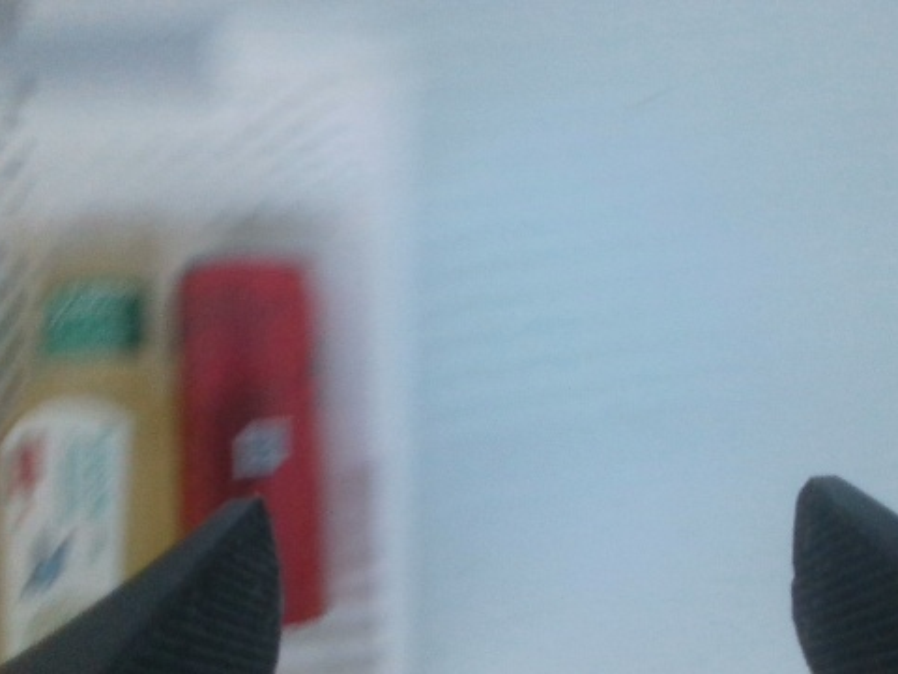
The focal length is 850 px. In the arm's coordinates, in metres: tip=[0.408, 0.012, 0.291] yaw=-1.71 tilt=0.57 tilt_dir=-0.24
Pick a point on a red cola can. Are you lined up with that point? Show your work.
Red cola can: pixel (255, 431)
Spot straight below the gripper: (495, 524)
Error right in the image ~ -0.090 m
Error up in the image ~ 0.038 m
Image right, in the arm's axes = (cos(yaw), sin(yaw)) = (cos(-1.71), sin(-1.71)) = (-0.139, -0.990)
Image up, in the arm's axes = (-sin(yaw), cos(yaw)) = (0.990, -0.139)
Move = error right * image right + error up * image up = -0.090 * (-0.139, -0.990) + 0.038 * (0.990, -0.139) = (0.050, 0.084) m
Goal = tip + move = (0.408, 0.012) + (0.050, 0.084) = (0.458, 0.096) m
Length of the move = sqrt(0.050**2 + 0.084**2) = 0.098 m
Lined up (within 0.02 m)? 0.098 >= 0.02, so no
